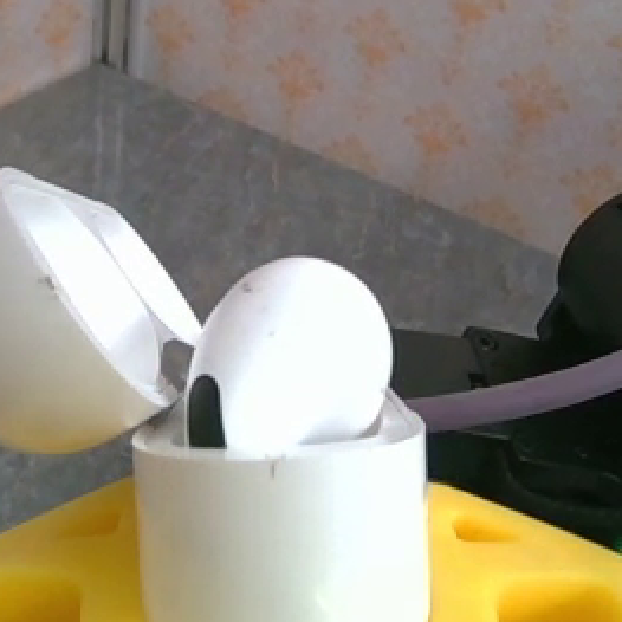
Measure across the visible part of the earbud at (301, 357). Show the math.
Real span: about 1.6 cm
Edges: (195, 357), (391, 357)
Span in pixels = 391 - 195 = 196 px
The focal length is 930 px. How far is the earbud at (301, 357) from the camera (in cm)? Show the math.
Depth = focal length * real span / span in pixels = 930 * 1.6 / 196 = 7.6 cm
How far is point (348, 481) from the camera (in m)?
0.061
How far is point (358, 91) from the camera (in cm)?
82.4
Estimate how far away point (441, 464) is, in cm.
23.1
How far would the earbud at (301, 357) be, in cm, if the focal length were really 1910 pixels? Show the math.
Depth = focal length * real span / span in pixels = 1910 * 1.6 / 196 = 15.6 cm
